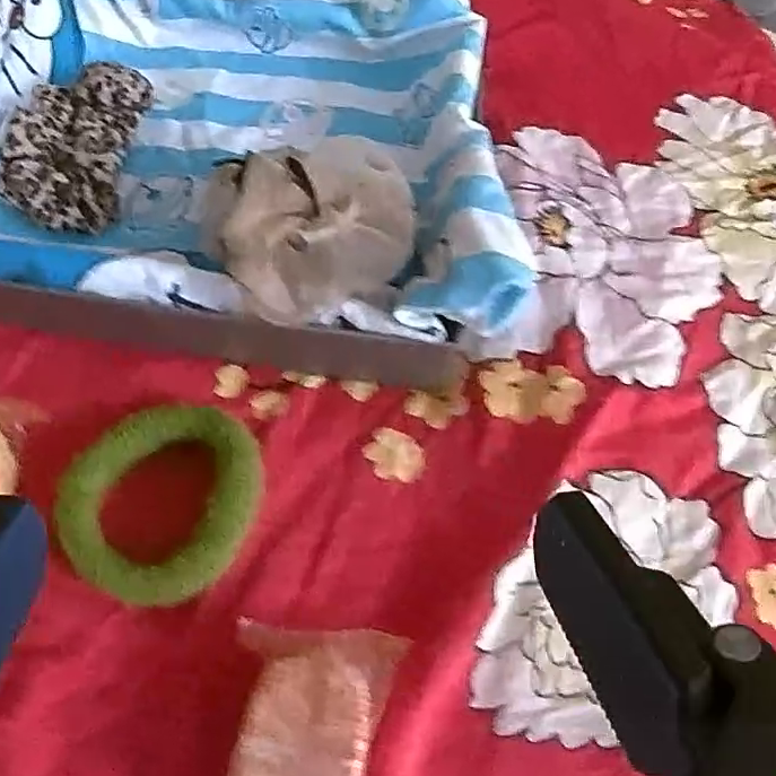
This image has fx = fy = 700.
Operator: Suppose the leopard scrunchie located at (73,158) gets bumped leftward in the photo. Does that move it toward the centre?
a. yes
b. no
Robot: b
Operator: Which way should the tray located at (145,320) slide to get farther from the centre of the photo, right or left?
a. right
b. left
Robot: b
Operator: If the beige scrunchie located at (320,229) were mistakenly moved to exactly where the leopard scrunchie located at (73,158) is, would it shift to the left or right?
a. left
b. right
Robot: a
